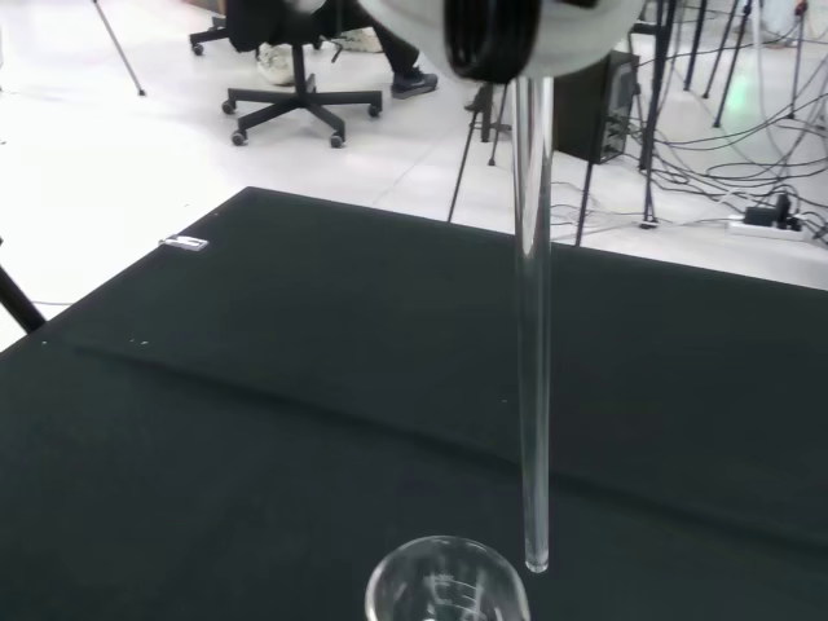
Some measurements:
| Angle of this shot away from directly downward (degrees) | 57 |
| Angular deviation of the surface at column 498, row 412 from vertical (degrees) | 90 |
